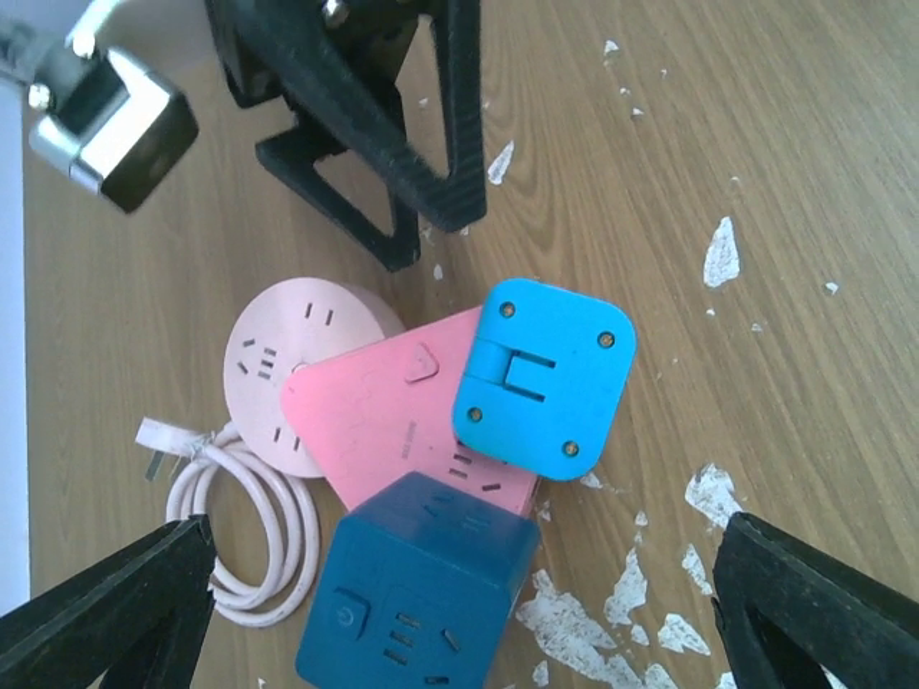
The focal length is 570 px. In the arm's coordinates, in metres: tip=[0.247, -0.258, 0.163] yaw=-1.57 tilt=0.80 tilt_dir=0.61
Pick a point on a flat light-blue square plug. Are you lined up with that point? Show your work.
Flat light-blue square plug: at (543, 376)
Going straight down, the gripper lands at: (658, 493)
Gap right in the picture ≈ -0.024 m
Gap up in the picture ≈ 0.043 m
Picture right, in the arm's axes = (cos(yaw), sin(yaw)) = (cos(-1.57), sin(-1.57)) = (0.001, -1.000)
Picture up, in the arm's axes = (-sin(yaw), cos(yaw)) = (1.000, 0.001)
Move = gap right × picture right + gap up × picture up = -0.024 × (0.001, -1.000) + 0.043 × (1.000, 0.001) = (0.043, 0.024) m
New position = tip + move = (0.247, -0.258) + (0.043, 0.024) = (0.290, -0.234) m
Distance to move = √(0.043² + 0.024²) = 0.049 m
Lined up (within 0.02 m)? 0.049 ≥ 0.02, so no
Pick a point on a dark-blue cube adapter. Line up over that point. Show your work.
Dark-blue cube adapter: at (417, 596)
Going straight down, the gripper lands at: (658, 493)
Gap right in the picture ≈ -0.052 m
Gap up in the picture ≈ -0.025 m
Picture right, in the arm's axes = (cos(yaw), sin(yaw)) = (cos(-1.57), sin(-1.57)) = (0.001, -1.000)
Picture up, in the arm's axes = (-sin(yaw), cos(yaw)) = (1.000, 0.001)
Move = gap right × picture right + gap up × picture up = -0.052 × (0.001, -1.000) + (-0.025) × (1.000, 0.001) = (-0.025, 0.052) m
New position = tip + move = (0.247, -0.258) + (-0.025, 0.052) = (0.222, -0.206) m
Distance to move = √((-0.025)² + 0.052²) = 0.058 m
Lined up to begin with (within 0.02 m)? 0.058 ≥ 0.02, so no
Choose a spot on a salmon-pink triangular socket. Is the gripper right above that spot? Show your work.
Salmon-pink triangular socket: at (371, 416)
Going straight down, the gripper lands at: (658, 493)
Gap right in the picture ≈ -0.102 m
Gap up in the picture ≈ 0.033 m
Picture right, in the arm's axes = (cos(yaw), sin(yaw)) = (cos(-1.57), sin(-1.57)) = (0.001, -1.000)
Picture up, in the arm's axes = (-sin(yaw), cos(yaw)) = (1.000, 0.001)
Move = gap right × picture right + gap up × picture up = -0.102 × (0.001, -1.000) + 0.033 × (1.000, 0.001) = (0.033, 0.102) m
New position = tip + move = (0.247, -0.258) + (0.033, 0.102) = (0.280, -0.156) m
Distance to move = √(0.033² + 0.102²) = 0.107 m
Lined up (within 0.02 m)? 0.107 ≥ 0.02, so no
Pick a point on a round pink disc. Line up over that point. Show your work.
Round pink disc: at (280, 359)
Going straight down, the gripper lands at: (658, 493)
Gap right in the picture ≈ -0.172 m
Gap up in the picture ≈ 0.066 m
Picture right, in the arm's axes = (cos(yaw), sin(yaw)) = (cos(-1.57), sin(-1.57)) = (0.001, -1.000)
Picture up, in the arm's axes = (-sin(yaw), cos(yaw)) = (1.000, 0.001)
Move = gap right × picture right + gap up × picture up = -0.172 × (0.001, -1.000) + 0.066 × (1.000, 0.001) = (0.066, 0.172) m
New position = tip + move = (0.247, -0.258) + (0.066, 0.172) = (0.313, -0.086) m
Distance to move = √(0.066² + 0.172²) = 0.184 m
Lined up to begin with (within 0.02 m)? 0.184 ≥ 0.02, so no
